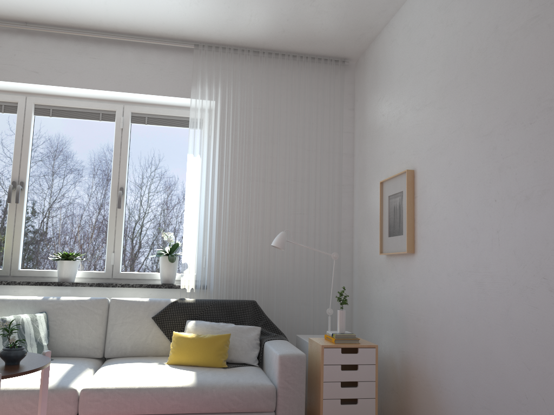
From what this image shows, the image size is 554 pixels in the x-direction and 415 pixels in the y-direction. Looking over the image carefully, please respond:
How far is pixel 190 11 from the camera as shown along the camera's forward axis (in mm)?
3463

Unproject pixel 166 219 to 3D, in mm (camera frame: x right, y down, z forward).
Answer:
(-931, 27, 4035)

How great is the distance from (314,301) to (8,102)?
9.70ft

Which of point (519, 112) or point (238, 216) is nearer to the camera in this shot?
point (519, 112)

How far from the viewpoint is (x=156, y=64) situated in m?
3.90

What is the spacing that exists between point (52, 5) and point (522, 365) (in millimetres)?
3676

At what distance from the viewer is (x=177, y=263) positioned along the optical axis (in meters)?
3.85

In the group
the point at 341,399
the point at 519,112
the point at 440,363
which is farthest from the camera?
the point at 341,399

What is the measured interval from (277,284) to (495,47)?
231 cm

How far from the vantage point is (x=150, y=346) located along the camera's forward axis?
326cm

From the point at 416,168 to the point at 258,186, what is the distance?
53.9 inches

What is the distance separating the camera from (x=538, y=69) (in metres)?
1.96

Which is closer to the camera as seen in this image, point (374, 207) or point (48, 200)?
point (374, 207)

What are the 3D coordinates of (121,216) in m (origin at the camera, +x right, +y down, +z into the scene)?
(-1.27, 0.00, 3.93)

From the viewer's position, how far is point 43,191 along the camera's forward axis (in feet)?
12.7

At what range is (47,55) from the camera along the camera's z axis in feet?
12.3

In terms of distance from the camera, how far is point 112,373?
274 centimetres

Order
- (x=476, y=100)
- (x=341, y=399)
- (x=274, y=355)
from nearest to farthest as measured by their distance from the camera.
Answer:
(x=476, y=100)
(x=274, y=355)
(x=341, y=399)

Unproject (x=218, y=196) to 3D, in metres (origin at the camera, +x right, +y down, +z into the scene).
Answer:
(-0.46, -0.15, 3.81)

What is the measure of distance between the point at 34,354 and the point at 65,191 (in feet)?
6.89

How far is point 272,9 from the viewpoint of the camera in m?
3.40

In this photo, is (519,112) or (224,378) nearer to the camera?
(519,112)

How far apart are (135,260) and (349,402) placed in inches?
80.1
